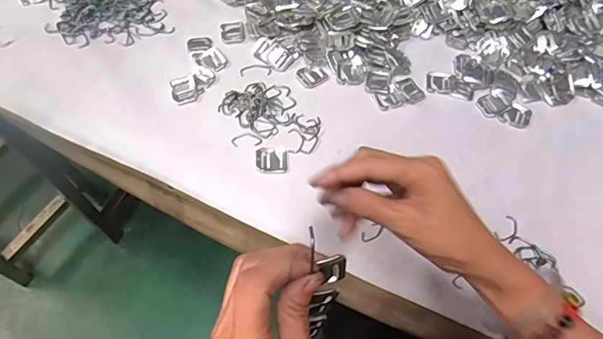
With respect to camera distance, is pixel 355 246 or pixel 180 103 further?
pixel 180 103

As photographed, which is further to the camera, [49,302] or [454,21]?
[49,302]

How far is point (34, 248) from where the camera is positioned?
1.214 metres

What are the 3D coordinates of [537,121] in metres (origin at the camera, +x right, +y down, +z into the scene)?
(0.280, -0.057, 0.527)

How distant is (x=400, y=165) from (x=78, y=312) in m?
1.138

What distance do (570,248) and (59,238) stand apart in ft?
3.995

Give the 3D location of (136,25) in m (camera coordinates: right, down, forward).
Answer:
(-0.218, -0.191, 0.587)

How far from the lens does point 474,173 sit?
0.504 m

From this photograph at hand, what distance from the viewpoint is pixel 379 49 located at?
0.563 meters

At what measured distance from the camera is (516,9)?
57.0cm

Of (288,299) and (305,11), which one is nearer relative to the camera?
(288,299)

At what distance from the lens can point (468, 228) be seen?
0.289 metres

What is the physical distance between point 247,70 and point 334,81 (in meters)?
0.109

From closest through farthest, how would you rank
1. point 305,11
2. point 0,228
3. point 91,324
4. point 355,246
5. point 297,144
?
point 355,246 < point 297,144 < point 305,11 < point 91,324 < point 0,228

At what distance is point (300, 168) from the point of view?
1.608ft

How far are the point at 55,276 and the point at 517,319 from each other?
1216mm

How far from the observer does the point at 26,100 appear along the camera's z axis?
1.719 feet

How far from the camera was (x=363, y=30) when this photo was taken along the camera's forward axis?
0.573 meters

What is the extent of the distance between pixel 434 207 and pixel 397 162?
0.129 ft

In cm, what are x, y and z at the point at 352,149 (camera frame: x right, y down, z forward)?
(5.8, -2.3, 50.5)

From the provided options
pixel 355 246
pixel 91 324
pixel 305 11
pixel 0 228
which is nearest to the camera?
pixel 355 246

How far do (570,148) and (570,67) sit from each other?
4.36 inches

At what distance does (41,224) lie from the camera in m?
1.140
